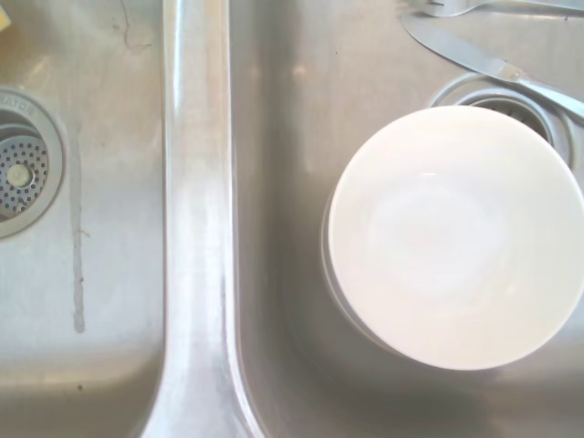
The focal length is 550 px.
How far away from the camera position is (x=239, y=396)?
0.22 metres

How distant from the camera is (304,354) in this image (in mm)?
402

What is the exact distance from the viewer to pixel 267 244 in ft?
1.30

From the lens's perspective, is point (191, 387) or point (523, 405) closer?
point (191, 387)

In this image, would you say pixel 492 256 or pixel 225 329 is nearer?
pixel 225 329

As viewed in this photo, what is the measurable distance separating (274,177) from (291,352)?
0.13 m

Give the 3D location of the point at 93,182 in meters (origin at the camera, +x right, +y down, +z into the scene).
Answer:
(-0.154, -0.030, 0.412)

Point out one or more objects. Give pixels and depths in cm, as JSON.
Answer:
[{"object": "white bowl", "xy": [456, 237], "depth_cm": 33.1}, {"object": "divider", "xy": [196, 227], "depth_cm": 22.9}]

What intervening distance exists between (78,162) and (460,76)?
295 millimetres

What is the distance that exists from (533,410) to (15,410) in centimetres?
37.0

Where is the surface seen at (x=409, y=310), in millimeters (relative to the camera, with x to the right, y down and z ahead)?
(64, 52, 321)

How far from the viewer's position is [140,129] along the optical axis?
41.4 cm

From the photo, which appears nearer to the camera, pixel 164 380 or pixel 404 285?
pixel 164 380

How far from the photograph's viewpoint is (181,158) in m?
0.23

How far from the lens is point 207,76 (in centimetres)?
23.5

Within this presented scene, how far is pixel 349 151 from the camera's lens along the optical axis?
0.41m

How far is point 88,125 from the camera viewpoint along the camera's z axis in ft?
1.36

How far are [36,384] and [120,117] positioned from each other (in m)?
0.21
